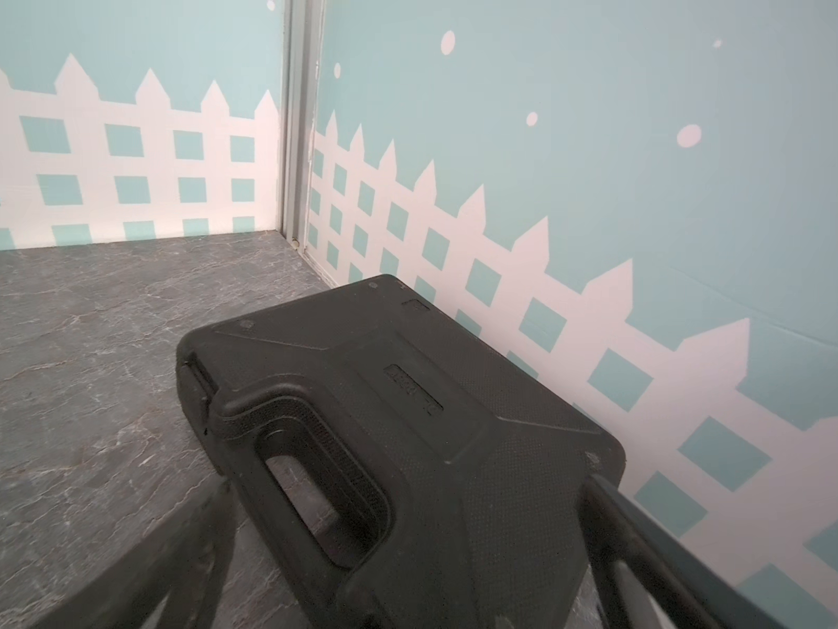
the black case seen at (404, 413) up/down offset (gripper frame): 51 mm down
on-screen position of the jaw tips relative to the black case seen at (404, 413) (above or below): below
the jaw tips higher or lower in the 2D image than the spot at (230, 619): higher
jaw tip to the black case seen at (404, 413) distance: 102 mm
